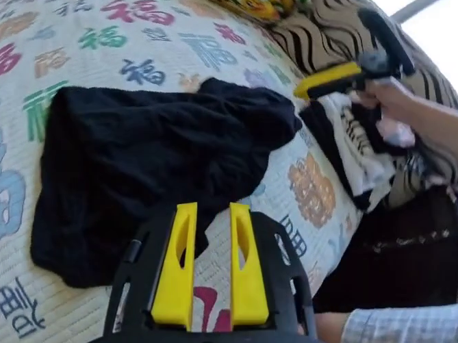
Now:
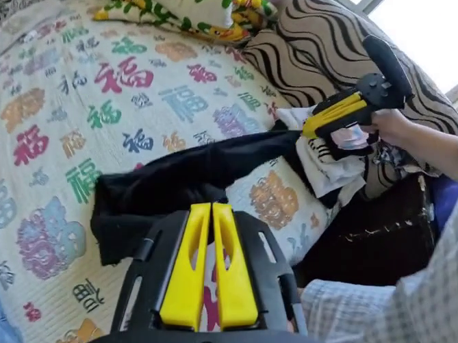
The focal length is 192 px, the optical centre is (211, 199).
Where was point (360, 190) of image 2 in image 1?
[386, 196]
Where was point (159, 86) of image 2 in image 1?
[181, 29]
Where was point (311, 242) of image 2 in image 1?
[344, 247]
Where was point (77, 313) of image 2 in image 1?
[5, 335]
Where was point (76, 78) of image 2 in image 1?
[80, 4]
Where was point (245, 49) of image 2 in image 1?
[275, 29]
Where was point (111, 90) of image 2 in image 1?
[120, 18]
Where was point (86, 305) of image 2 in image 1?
[17, 324]
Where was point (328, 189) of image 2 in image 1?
[365, 188]
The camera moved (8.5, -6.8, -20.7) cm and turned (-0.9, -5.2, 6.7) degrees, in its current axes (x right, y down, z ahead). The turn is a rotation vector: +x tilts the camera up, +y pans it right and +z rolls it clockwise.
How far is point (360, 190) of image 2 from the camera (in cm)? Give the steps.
Same point in image 1: (386, 196)
Lens distortion: too large to triangulate
Estimated depth: about 80.8 cm
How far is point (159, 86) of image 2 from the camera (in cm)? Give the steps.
Same point in image 1: (181, 29)
Lens distortion: too large to triangulate
Estimated depth: about 62.8 cm
